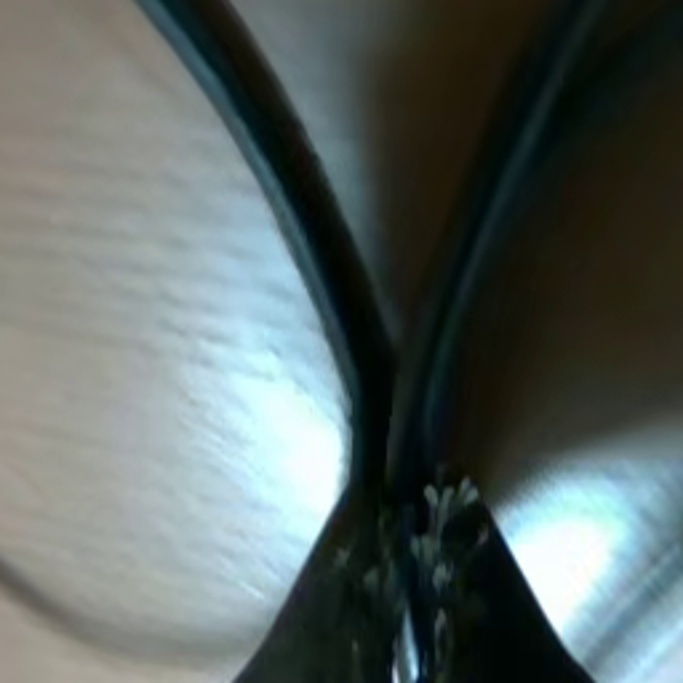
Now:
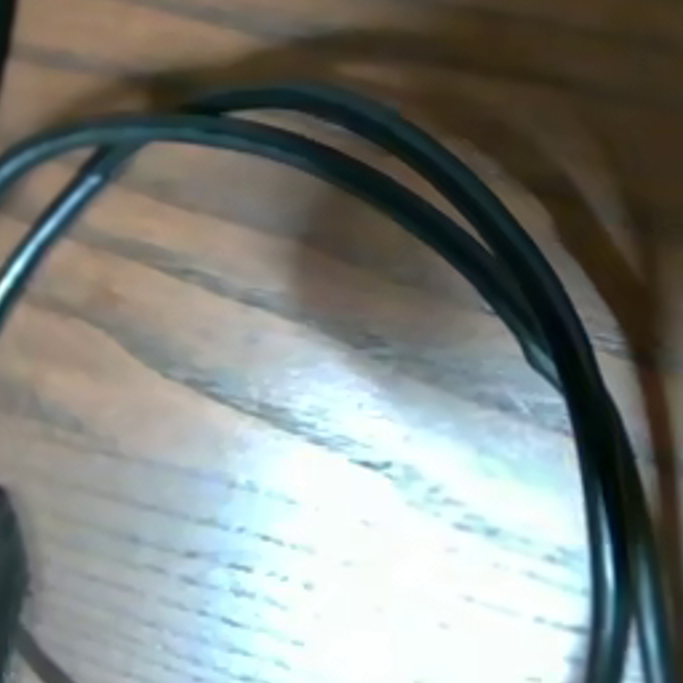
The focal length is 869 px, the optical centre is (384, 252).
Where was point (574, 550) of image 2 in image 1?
out of view
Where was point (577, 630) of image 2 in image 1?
out of view
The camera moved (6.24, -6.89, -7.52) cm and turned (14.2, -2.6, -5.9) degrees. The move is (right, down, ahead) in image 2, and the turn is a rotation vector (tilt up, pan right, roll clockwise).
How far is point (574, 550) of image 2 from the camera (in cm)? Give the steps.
Match in image 1: out of view, so can't triangulate
Depth ≈ 12.9 cm
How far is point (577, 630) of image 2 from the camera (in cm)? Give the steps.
Match in image 1: out of view, so can't triangulate
Depth ≈ 13.1 cm
